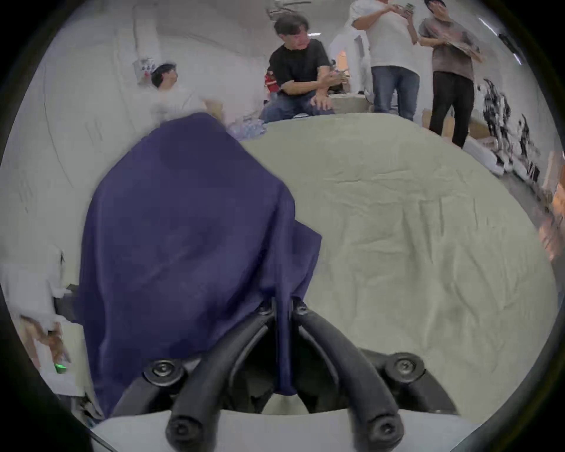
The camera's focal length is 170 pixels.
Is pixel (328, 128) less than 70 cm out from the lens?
Yes
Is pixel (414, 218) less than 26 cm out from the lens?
Yes
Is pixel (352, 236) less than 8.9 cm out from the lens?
No
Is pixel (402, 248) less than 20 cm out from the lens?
Yes
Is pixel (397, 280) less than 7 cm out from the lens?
No
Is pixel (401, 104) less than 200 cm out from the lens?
Yes
